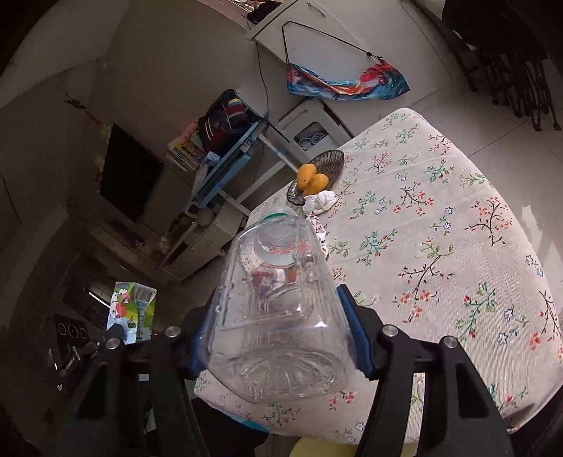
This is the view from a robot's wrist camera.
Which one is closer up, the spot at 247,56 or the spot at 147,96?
spot at 247,56
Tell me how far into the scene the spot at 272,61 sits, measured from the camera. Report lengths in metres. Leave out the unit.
1.04
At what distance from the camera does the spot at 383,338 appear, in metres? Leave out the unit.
0.07
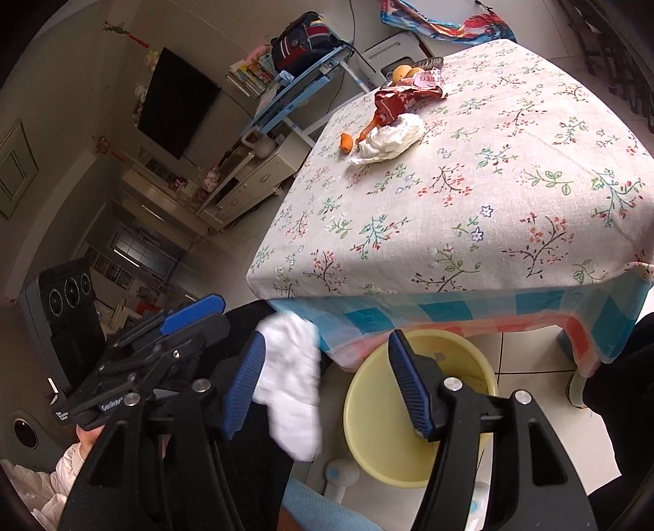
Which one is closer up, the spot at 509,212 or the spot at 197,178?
spot at 509,212
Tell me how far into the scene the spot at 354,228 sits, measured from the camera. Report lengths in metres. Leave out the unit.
0.24
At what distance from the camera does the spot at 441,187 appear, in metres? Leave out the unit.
0.18
